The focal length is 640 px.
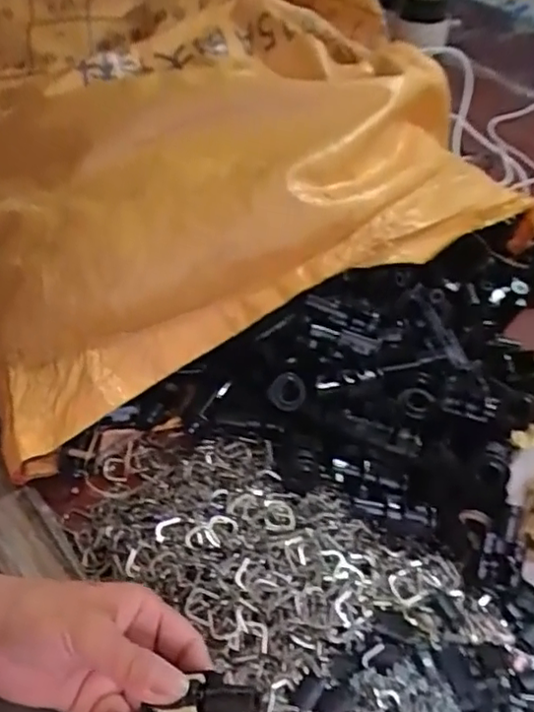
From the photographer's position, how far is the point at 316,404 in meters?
0.460

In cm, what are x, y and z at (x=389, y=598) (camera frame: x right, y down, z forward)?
(7.3, 14.5, 37.8)

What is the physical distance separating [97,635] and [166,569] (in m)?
0.101

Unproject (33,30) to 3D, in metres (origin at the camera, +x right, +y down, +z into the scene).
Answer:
(-0.234, -0.324, 0.639)

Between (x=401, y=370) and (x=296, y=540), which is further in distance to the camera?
(x=401, y=370)

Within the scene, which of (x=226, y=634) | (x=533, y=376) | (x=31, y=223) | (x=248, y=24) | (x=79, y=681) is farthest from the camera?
(x=248, y=24)

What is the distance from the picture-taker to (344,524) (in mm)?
407

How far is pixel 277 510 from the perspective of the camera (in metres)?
0.406

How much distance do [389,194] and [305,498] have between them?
246 mm

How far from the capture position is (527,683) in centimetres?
36.2

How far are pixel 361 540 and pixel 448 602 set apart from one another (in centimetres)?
6.3

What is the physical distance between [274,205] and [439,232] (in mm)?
136

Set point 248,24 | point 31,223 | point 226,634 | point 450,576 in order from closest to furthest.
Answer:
point 226,634 → point 450,576 → point 31,223 → point 248,24

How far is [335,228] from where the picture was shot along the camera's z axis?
1.600 ft

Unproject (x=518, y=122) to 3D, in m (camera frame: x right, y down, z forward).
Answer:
(0.338, -0.313, 0.905)

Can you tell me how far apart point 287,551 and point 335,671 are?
71mm

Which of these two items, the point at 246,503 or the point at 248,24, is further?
the point at 248,24

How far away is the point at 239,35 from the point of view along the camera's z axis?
60.9 centimetres

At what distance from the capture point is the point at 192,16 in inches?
23.69

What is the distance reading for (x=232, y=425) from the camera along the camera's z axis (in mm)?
480

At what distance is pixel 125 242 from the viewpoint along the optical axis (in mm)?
467

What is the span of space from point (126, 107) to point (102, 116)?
2.3 cm

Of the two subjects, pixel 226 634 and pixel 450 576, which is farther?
pixel 450 576
